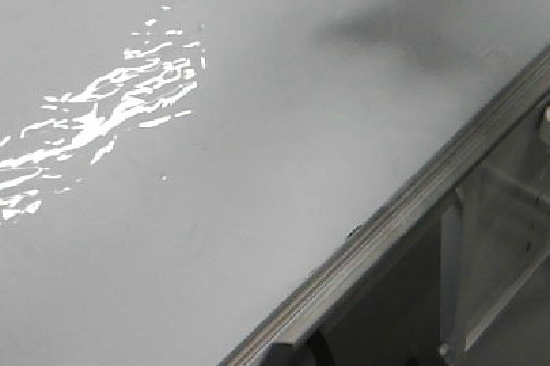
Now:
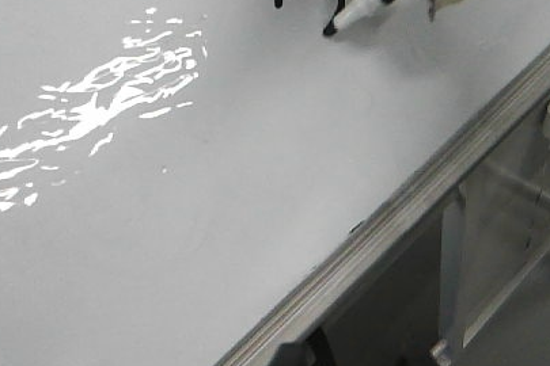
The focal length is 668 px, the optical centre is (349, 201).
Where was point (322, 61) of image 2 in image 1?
[319, 71]
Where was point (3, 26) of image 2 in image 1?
[6, 38]
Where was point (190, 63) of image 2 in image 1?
[189, 72]
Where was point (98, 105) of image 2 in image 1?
[99, 114]
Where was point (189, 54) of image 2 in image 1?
[188, 65]
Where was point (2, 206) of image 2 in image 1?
[5, 214]
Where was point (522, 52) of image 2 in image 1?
[516, 58]
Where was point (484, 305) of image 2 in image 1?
[485, 309]
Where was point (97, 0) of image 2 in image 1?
[97, 12]
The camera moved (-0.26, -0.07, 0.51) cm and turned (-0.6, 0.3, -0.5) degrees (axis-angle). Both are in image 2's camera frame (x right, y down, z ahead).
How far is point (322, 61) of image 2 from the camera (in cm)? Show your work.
Same point in image 1: (319, 71)
Lens distortion: small
Without the rotation = (319, 71) rotated by (0.6, -0.3, 0.5) degrees = (317, 63)
Parallax in x = 317 - 322 = -5 px, too small to triangulate
Depth by eye: about 29.0 cm
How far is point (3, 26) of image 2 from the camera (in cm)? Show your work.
Same point in image 1: (6, 38)
Lens distortion: small
Without the rotation = (6, 38) rotated by (0.6, -0.3, 0.5) degrees = (2, 27)
Parallax in x = 2 - 3 = -1 px, too small to triangulate
Depth by eye: about 22.5 cm
